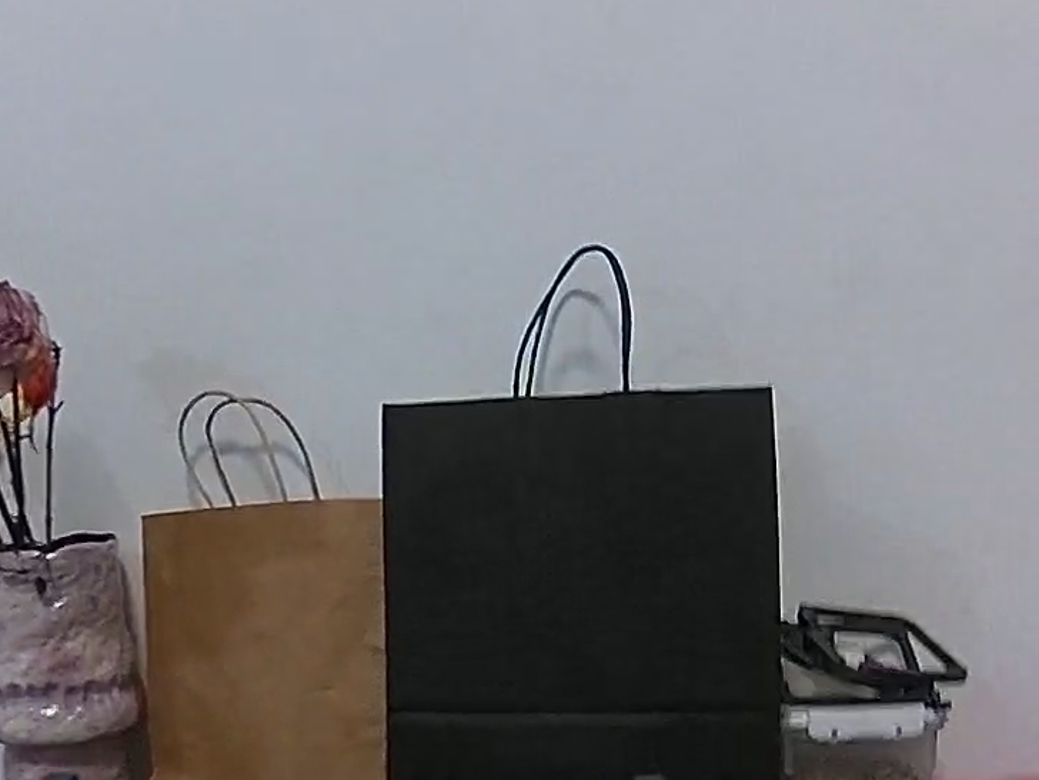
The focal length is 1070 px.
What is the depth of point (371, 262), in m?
0.788
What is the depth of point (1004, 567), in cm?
67.2
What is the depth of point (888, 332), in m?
0.683
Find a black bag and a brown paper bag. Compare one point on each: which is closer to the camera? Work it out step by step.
Black bag: at (581, 552), depth ≈ 65.2 cm
Brown paper bag: at (264, 597), depth ≈ 77.1 cm
Compare the depths: 65.2 < 77.1
Closer: black bag
